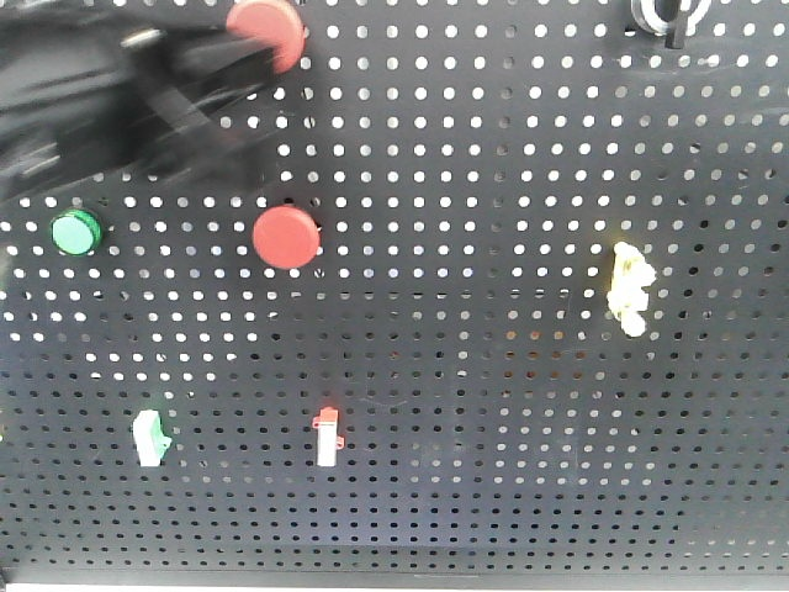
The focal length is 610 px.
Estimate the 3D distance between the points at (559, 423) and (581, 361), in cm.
5.3
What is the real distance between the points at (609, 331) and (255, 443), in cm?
26.4
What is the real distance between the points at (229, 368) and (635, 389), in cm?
28.3
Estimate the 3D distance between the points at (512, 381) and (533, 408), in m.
0.029
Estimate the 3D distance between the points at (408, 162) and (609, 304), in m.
0.154
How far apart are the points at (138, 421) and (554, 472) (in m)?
0.311
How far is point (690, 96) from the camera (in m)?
0.340
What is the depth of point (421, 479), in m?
0.463
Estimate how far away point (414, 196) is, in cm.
36.4
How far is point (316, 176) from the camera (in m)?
0.358
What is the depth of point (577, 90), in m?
0.338
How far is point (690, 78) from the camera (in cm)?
33.6
